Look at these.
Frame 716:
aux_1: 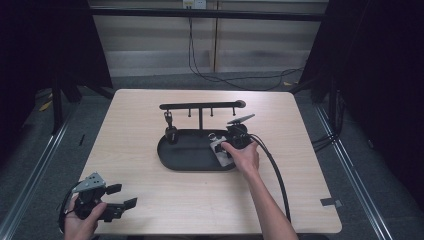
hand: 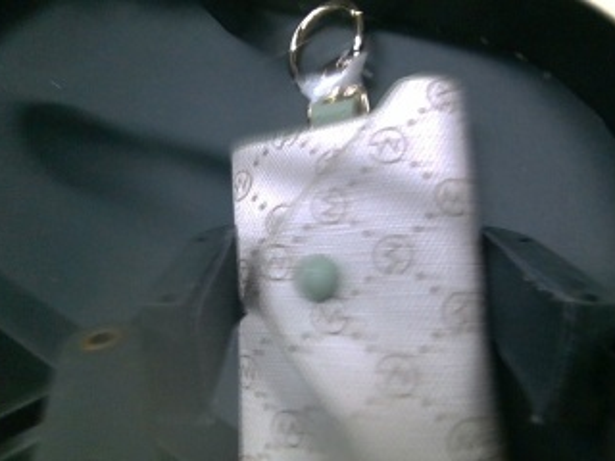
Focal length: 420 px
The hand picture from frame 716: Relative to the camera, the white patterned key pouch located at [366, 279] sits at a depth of 3.1 inches.
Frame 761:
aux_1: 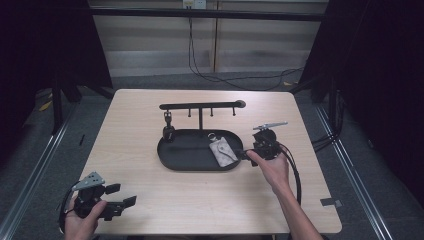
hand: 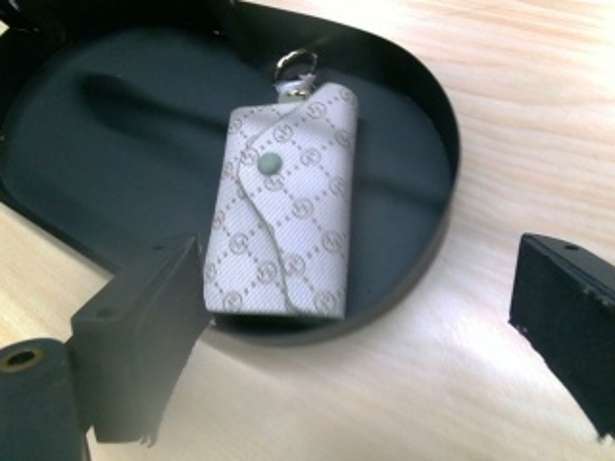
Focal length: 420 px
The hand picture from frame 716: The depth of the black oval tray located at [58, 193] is 6.5 inches.
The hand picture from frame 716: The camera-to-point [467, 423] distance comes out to 3.0 inches.
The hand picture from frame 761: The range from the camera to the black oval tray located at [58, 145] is 10.1 inches.
